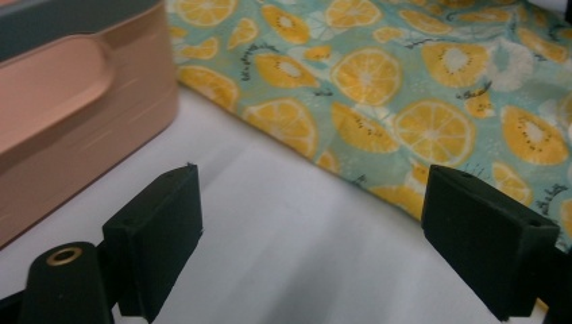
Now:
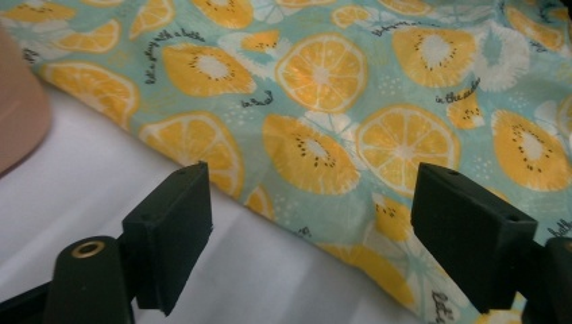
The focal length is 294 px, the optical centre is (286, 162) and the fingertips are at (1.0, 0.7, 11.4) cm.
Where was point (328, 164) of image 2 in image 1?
[378, 134]
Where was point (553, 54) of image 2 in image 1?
[553, 63]
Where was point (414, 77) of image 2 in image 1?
[439, 79]
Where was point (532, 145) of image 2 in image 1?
[534, 131]
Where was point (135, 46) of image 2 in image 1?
[232, 55]
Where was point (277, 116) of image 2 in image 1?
[338, 103]
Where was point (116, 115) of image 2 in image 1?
[225, 101]
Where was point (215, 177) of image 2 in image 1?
[296, 143]
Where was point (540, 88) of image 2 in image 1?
[542, 89]
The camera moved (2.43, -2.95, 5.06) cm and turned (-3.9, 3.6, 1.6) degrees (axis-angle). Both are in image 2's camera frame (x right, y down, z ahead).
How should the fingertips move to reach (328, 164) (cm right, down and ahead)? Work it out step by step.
In image 1: (378, 134)
Lens distortion: small
Without the rotation = (378, 134) rotated by (3.9, -3.6, -1.6) degrees = (358, 112)
Disparity in y = 112 - 164 = -52 px
Pixels from centre = 112 - 162 = -50 px
Depth = (focal length * move down - pixels from centre * move ahead) / disparity = (294 * (-2.95) - (-50) * 5.06) / (-52) = (-867.3 - (-253)) / (-52) = -614.3 / (-52) = 11.8 cm
Right of the camera = (x - centre x) * depth / focal length = (328 - 286) * 11.8 / 294 = 1.7 cm
Down from the camera = (y - centre y) * depth / focal length = (164 - 162) * 11.8 / 294 = 0.1 cm
From the fingertips = (right, down, depth) - fingertips = (1.7, 0.1, 11.8) - (1.0, 0.7, 11.4) = (0.7, -0.6, 0.4) cm
If I closed now, would that point be between the fingertips? maybe
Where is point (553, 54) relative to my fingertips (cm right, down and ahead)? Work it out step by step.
In image 1: (553, 63)
Lens distortion: small
Without the rotation = (553, 63) rotated by (3.9, -3.6, -1.6) degrees = (524, 39)
Disparity in x = 524 - 553 = -29 px
Pixels from centre = 524 - 286 = 238 px
Depth = (focal length * move right - pixels from centre * move ahead) / disparity = (294 * 2.43 - 238 * 5.06) / (-29) = (714.42 - 1204.28) / (-29) = -489.86 / (-29) = 16.9 cm
Right of the camera = (x - centre x) * depth / focal length = (553 - 286) * 16.9 / 294 = 15.3 cm
Down from the camera = (y - centre y) * depth / focal length = (54 - 162) * 16.9 / 294 = -6.2 cm
From the fingertips = (right, down, depth) - fingertips = (15.3, -6.2, 16.9) - (1.0, 0.7, 11.4) = (14.3, -6.9, 5.5) cm
If I closed now, would that point be between the fingertips? no
